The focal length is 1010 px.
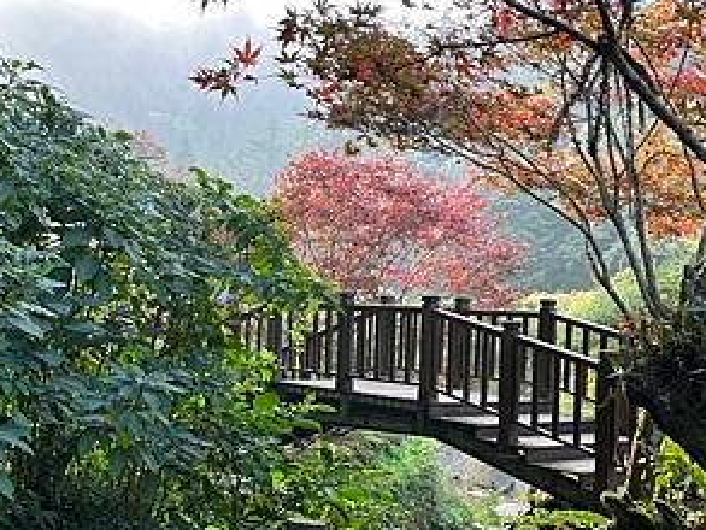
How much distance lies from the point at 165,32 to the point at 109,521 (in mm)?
34655

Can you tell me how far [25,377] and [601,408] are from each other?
4180mm

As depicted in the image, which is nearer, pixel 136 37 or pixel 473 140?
pixel 473 140

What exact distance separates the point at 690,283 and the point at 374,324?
17.8 ft

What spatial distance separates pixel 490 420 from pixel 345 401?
142cm

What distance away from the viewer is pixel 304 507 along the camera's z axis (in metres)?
4.32

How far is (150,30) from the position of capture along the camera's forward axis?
119 feet

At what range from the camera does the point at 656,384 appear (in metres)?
3.55

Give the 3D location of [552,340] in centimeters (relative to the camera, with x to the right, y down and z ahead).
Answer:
(173, 67, 897)

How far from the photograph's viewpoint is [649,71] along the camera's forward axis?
6.17m

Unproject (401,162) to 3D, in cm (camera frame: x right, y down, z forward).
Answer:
(67, -145, 1451)

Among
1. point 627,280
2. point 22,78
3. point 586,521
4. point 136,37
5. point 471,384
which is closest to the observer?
point 22,78

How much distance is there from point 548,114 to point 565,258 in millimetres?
16448

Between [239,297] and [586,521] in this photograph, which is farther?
[586,521]

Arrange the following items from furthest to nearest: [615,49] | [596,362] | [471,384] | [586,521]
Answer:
[471,384] → [596,362] → [586,521] → [615,49]

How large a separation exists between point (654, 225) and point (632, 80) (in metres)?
7.05

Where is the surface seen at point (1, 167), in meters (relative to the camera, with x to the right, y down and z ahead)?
(-1.06, -0.29, 2.98)

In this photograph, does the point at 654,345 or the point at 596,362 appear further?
the point at 596,362

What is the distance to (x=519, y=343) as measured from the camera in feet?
23.6

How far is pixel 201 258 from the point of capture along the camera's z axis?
3664 mm

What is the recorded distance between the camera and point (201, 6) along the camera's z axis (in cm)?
356

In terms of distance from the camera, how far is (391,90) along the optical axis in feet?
18.3

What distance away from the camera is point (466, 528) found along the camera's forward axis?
8735mm
